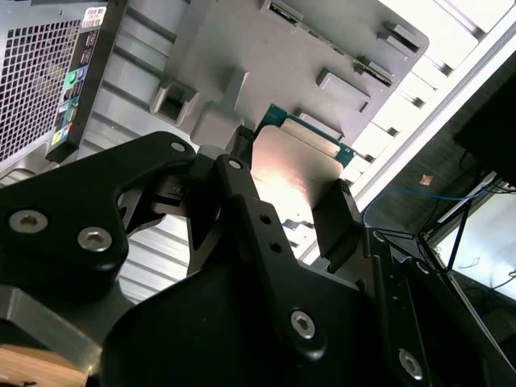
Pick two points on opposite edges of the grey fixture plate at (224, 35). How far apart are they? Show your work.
Actual size ≈ 24.6 cm
Opposite edges: (166, 72), (407, 72)
Apparent size = 407 - 166 = 241 px
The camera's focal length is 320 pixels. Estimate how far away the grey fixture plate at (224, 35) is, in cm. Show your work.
Distance = focal length · actual size / apparent size = 320 · 24.6 / 241 = 32.7 cm
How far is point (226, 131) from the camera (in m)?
0.211
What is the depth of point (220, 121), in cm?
20.8
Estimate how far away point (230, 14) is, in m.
0.298
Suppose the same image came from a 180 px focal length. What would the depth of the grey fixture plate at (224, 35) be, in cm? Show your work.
Distance = focal length · actual size / apparent size = 180 · 24.6 / 241 = 18.4 cm
